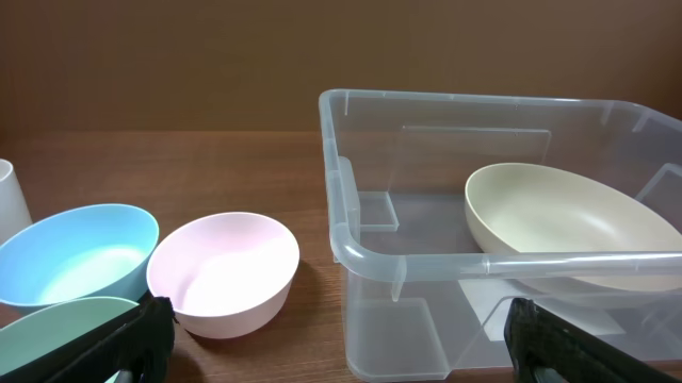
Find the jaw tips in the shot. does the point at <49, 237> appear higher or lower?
higher

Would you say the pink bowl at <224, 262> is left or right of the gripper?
left

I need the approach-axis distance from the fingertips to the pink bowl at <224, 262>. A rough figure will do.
about 20 cm

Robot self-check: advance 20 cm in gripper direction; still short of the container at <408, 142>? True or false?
true

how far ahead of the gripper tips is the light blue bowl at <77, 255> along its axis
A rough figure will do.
about 20 cm

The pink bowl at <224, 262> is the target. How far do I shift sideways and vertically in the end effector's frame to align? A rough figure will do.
11 cm to the left, then 13 cm down

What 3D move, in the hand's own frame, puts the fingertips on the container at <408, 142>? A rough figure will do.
8 cm to the right, then 5 cm down, then 32 cm forward

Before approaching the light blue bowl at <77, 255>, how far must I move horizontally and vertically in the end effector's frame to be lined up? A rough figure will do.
25 cm to the left, then 13 cm down

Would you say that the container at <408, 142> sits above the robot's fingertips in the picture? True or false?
true

